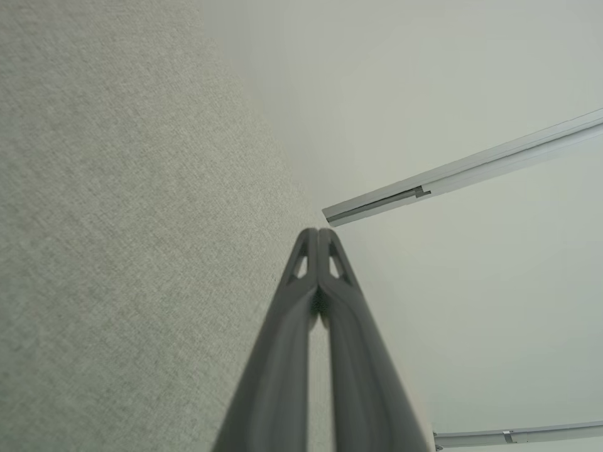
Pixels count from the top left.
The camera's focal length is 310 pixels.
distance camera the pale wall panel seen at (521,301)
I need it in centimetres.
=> 80.3 centimetres.
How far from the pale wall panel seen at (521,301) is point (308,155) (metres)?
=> 0.703 metres.
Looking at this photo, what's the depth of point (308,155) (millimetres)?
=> 722 millimetres.
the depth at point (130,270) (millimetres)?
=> 170 millimetres.
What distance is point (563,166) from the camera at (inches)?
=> 24.1 inches.
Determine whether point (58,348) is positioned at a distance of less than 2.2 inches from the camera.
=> Nope.
